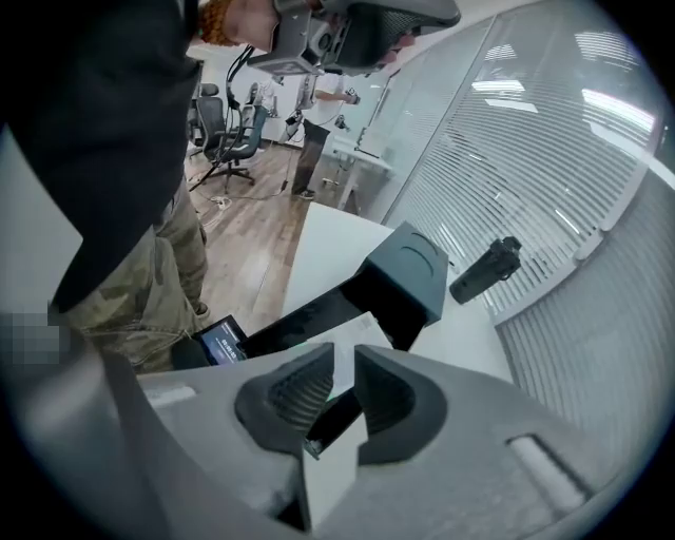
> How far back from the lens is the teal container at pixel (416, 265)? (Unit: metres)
around 0.267m
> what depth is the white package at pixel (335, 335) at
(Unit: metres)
around 0.182m
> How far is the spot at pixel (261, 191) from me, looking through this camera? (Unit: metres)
around 1.603m
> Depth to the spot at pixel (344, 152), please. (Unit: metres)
around 1.241m
